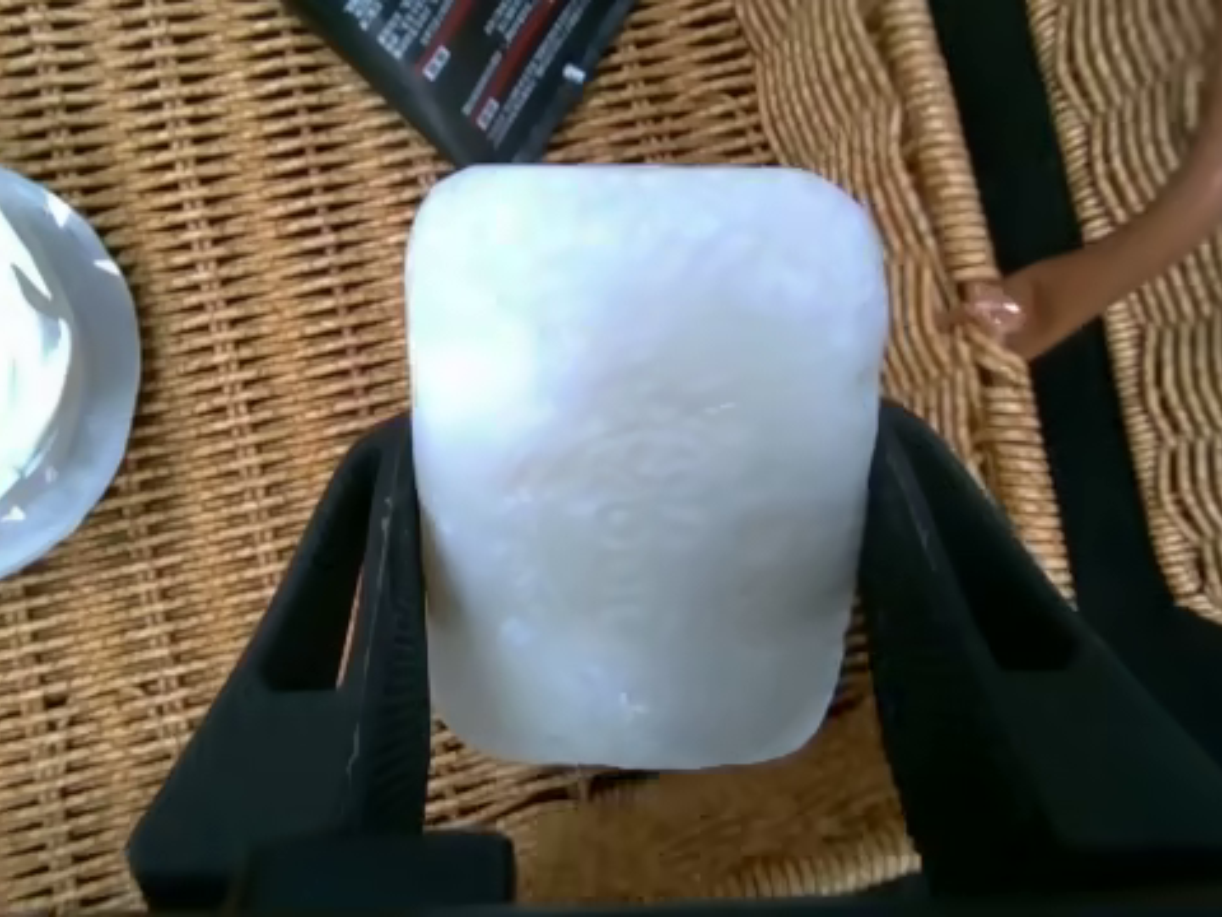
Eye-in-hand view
* **the rounded white soap-like block near <647, 304> width, estimated:** 6.0 centimeters
* **the rounded white soap-like block near <647, 304> major axis length:** 8.4 centimeters
